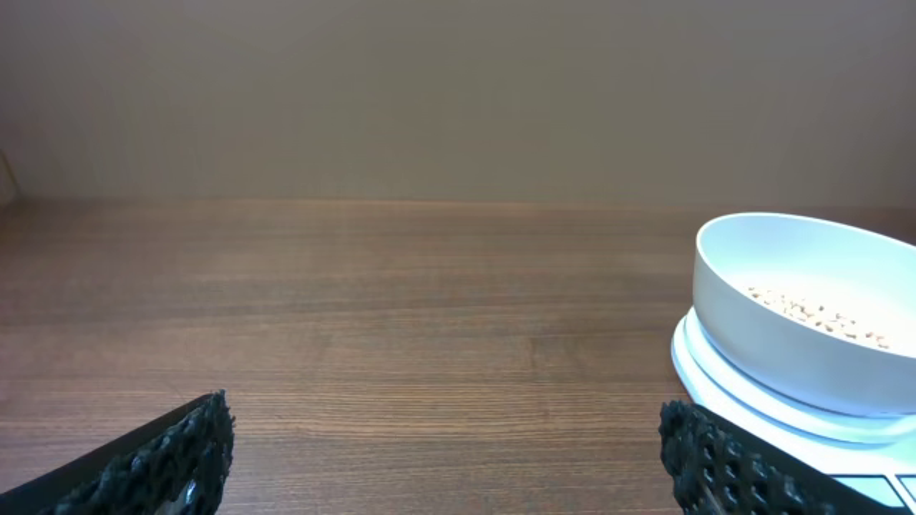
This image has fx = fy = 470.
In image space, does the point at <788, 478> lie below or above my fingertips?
below
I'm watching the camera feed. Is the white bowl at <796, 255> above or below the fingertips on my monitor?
above
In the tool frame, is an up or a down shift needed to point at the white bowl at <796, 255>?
down
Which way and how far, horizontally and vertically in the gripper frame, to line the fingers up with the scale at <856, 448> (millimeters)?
230 to the right, 144 down
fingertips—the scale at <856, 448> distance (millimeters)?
297
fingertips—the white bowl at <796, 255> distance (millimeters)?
376
